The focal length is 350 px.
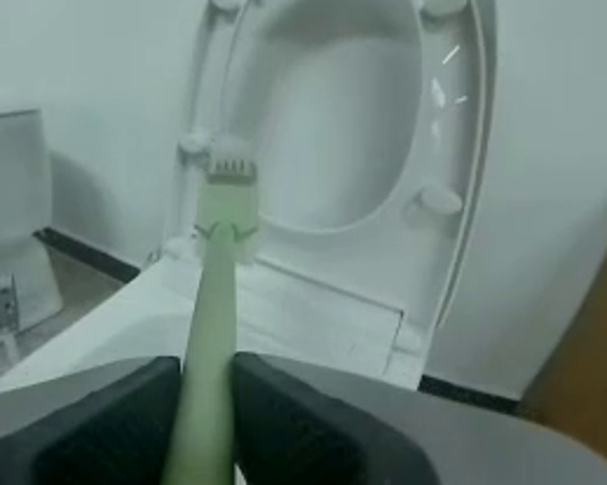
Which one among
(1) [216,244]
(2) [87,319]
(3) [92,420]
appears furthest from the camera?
(2) [87,319]

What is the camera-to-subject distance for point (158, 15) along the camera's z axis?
24.40 inches

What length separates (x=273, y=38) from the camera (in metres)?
0.413

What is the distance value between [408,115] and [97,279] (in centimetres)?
106.8

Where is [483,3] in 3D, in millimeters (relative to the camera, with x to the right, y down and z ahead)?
(192, -223, 300)

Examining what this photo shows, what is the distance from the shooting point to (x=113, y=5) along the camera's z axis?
2.077ft

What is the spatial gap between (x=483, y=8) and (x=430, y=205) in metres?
0.202

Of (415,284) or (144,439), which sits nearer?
(144,439)

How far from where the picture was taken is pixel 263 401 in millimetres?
95

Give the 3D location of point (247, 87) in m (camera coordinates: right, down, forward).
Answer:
(-0.069, -0.203, 0.435)

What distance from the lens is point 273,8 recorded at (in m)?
0.398

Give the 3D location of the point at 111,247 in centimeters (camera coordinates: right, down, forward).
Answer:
(-58.4, 3.0, 99.1)

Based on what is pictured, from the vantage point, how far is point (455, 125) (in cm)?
33.5

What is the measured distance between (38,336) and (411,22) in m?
1.103

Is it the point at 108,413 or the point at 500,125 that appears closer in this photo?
the point at 108,413

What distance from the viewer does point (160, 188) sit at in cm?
82.8

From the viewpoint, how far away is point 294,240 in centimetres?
42.4

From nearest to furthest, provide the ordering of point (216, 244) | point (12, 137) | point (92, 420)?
1. point (92, 420)
2. point (216, 244)
3. point (12, 137)

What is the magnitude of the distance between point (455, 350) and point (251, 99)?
2.199 ft

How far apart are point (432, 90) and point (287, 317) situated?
0.290 m

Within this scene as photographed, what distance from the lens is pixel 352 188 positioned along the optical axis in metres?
0.439

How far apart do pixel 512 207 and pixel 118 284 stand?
1.072 m

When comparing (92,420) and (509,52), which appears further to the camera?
(509,52)
